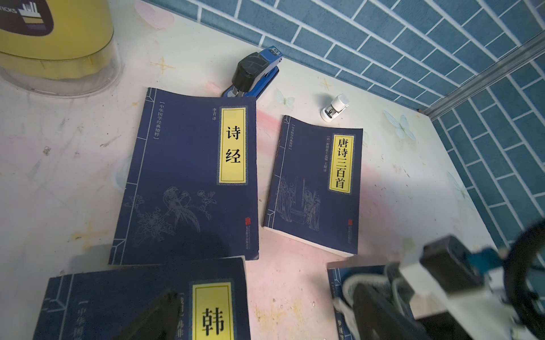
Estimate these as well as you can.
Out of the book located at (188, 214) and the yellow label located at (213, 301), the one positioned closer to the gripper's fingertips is the yellow label.
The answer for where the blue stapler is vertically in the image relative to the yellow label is up.
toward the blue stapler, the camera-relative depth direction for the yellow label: farther
